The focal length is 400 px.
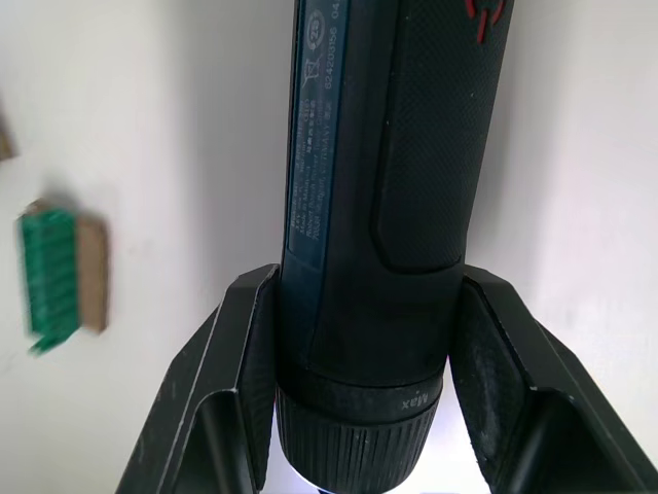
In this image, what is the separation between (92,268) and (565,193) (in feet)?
0.468

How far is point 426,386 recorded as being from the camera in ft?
0.267

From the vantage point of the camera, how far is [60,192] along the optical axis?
0.462 feet

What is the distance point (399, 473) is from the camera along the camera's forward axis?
8.8 cm

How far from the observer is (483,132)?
0.070 metres

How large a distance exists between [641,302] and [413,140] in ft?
0.253

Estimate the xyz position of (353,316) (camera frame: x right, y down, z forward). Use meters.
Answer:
(0.004, 0.013, 0.072)

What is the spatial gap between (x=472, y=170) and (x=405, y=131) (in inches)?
0.63

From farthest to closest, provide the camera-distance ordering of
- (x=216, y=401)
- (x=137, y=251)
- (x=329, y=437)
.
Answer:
(x=137, y=251), (x=329, y=437), (x=216, y=401)

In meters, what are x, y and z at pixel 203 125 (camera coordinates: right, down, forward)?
(-0.036, -0.033, 0.116)

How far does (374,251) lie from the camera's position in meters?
0.069

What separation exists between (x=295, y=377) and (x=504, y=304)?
0.138 ft

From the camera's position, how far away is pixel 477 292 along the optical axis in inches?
3.06

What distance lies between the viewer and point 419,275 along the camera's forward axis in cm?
7.1

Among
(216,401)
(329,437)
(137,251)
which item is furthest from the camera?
(137,251)

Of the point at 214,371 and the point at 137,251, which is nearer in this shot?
the point at 214,371

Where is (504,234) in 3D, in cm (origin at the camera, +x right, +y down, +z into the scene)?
(4.3, -0.2, 10.2)

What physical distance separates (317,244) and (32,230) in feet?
0.329

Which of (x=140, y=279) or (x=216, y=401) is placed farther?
(x=140, y=279)

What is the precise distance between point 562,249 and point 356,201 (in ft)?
0.205

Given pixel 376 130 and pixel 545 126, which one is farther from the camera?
pixel 545 126

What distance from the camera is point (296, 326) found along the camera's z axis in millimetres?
78

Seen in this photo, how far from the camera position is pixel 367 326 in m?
0.073
